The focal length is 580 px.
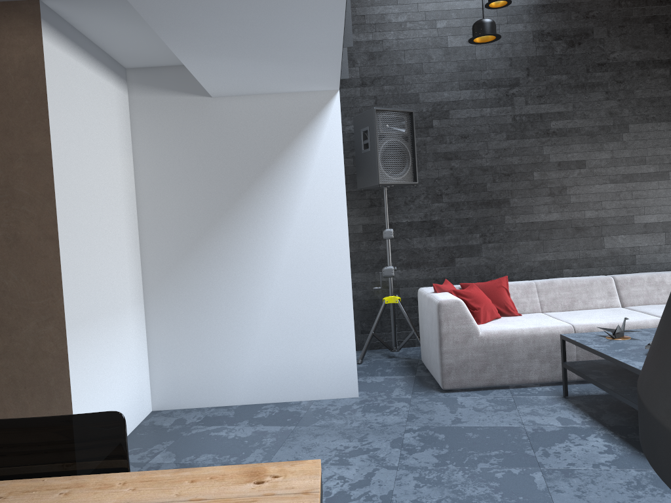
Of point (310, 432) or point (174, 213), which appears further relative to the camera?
point (174, 213)

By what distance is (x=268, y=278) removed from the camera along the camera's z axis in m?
4.23

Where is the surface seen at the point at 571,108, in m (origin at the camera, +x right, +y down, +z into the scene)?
(2.37, -1.42, 5.82)

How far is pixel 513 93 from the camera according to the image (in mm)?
5811

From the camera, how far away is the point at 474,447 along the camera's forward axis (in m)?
3.19

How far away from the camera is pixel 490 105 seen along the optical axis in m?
5.81

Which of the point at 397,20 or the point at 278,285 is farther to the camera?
the point at 397,20

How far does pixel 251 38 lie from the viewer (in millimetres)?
2986

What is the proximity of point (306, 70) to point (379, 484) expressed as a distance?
244 centimetres

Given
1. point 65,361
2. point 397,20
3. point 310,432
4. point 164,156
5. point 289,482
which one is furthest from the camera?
point 397,20

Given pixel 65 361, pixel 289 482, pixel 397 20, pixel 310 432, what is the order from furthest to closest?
pixel 397 20
pixel 310 432
pixel 65 361
pixel 289 482

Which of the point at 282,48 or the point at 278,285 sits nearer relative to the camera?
the point at 282,48

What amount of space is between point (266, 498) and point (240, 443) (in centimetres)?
247

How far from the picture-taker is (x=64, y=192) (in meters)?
3.06

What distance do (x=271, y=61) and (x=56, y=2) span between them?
1153 millimetres

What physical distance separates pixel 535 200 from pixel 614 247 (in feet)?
3.08

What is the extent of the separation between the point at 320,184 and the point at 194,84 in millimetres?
1150

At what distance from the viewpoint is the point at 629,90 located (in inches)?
229

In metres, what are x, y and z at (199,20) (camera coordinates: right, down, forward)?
(-0.63, -1.06, 2.69)

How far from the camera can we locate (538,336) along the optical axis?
4.21m

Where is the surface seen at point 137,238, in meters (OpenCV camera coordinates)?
(-1.42, -0.08, 4.19)

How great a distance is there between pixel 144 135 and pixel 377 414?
255 cm

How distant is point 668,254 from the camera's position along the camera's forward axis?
19.3ft
